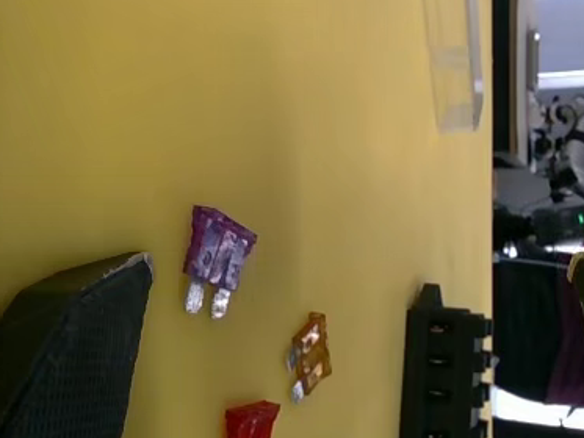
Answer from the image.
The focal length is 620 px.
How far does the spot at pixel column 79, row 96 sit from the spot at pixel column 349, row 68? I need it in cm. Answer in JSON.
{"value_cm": 11.8}

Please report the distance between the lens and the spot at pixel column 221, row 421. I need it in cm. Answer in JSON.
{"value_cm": 12.4}

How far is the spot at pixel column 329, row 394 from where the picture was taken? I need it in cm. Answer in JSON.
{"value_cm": 18.0}

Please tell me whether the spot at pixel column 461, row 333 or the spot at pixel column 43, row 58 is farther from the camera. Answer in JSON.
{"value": "spot at pixel column 461, row 333"}

